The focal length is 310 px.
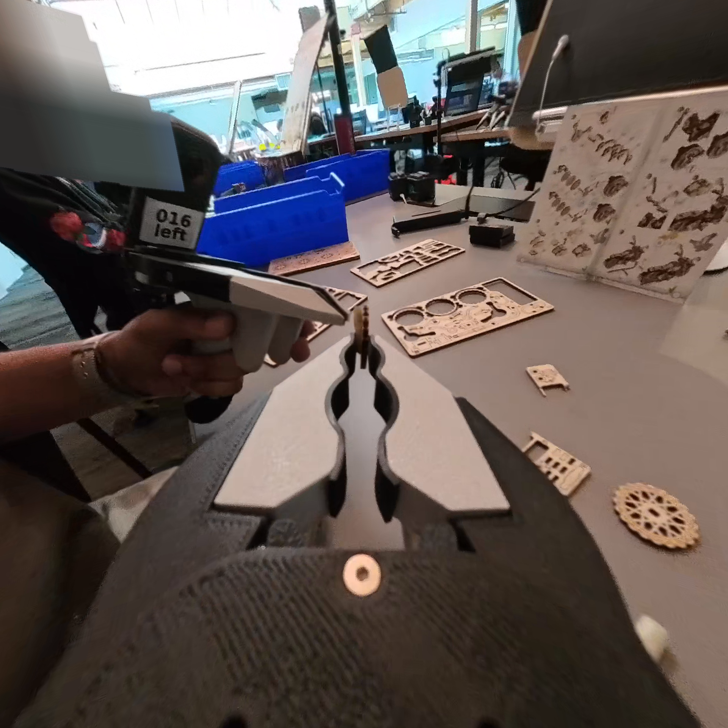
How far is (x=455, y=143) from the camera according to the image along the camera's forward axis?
2083mm

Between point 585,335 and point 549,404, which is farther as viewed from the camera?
point 585,335

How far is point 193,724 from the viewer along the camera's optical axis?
3.7cm

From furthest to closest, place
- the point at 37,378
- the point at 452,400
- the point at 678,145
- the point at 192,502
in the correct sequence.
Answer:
the point at 678,145
the point at 37,378
the point at 452,400
the point at 192,502

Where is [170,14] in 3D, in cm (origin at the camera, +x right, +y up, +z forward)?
(-264.4, 478.7, 418.0)

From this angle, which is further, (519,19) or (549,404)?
(519,19)

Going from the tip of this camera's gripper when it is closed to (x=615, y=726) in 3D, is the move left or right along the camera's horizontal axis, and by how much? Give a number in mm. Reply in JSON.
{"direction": "right", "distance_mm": 30}

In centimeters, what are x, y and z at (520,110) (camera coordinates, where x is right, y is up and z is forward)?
(20.9, 33.7, 40.7)

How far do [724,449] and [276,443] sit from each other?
0.26 m

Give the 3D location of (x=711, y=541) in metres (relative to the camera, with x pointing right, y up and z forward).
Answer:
(0.172, -0.088, 0.151)

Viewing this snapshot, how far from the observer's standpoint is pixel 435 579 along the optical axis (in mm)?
49

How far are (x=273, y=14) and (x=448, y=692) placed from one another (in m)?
6.95

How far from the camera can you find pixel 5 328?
2.77 m

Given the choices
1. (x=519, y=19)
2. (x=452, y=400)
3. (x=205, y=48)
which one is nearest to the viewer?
(x=452, y=400)

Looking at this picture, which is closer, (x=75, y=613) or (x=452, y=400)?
(x=452, y=400)

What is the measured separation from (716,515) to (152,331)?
0.35 m

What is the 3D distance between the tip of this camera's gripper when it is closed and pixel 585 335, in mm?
245

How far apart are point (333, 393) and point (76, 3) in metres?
7.28

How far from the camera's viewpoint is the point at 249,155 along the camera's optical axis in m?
4.00

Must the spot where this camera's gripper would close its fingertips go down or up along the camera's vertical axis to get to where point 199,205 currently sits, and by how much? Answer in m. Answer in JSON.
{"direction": "up", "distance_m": 0.104}

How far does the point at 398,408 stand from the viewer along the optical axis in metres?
0.09

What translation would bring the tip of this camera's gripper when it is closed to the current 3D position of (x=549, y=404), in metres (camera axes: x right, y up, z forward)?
(0.141, -0.045, 0.079)

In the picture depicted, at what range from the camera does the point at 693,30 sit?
272 millimetres

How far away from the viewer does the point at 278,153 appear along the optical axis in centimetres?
103.5

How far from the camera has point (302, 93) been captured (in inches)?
44.65

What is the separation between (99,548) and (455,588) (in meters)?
0.24

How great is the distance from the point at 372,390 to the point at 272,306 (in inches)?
5.38
